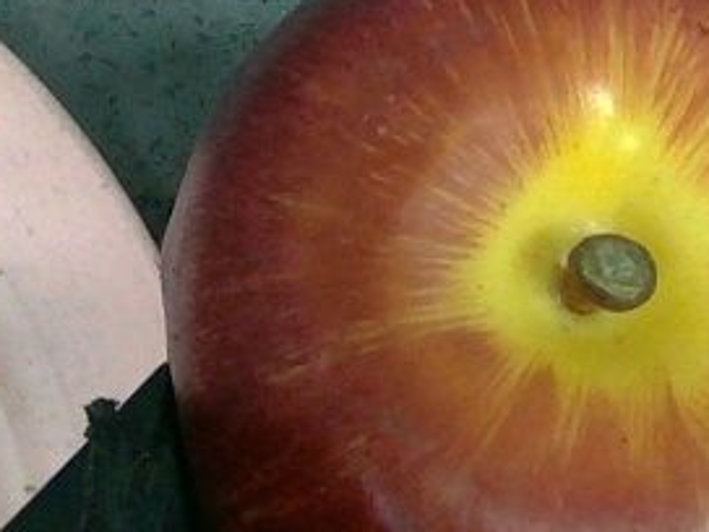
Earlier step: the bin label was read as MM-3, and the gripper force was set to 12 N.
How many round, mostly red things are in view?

Just one

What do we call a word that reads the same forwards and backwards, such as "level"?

A palindrome

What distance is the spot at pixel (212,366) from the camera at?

8.6 cm

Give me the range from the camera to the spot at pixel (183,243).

9.1 cm

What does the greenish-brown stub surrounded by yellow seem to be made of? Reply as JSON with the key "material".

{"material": "woody plant matter"}

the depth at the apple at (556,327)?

8.1 cm

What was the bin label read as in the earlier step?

The bin label was read as MM-3.

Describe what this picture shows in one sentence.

A close-up of a shiny red apple with yellow streaks around its stem, beside a pale curved object and against a dark greenish background.

